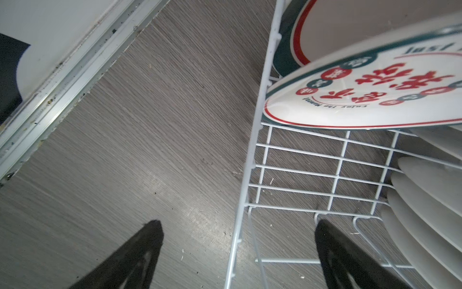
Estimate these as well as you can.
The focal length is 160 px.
- How far away along the pointing direction is the pale plate located at 421,63 from the gripper fingertips?
- 21 mm.
- How far does the TCP still need to travel forward to reach the level of the white plate located at 413,255?
- 48 mm.
- What lateral and vertical jog brings the TCP onto the line toward the pale plate located at 421,63?
- Right 88 mm; up 84 mm.
- how much to move the arm left or right and up or down so it lines up with the white plate located at 413,255
- Right 208 mm; down 111 mm.
